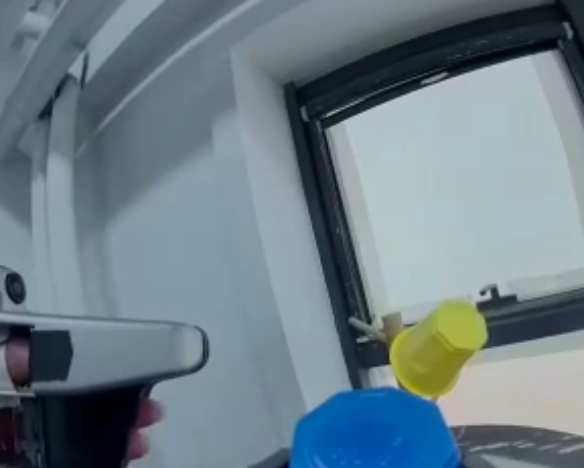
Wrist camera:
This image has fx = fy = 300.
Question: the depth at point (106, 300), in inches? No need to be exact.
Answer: 45 inches

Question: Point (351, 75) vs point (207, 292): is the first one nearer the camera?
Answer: nope

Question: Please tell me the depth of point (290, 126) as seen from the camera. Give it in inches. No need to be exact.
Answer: 40 inches

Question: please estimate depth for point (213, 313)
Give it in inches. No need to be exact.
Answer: 31 inches

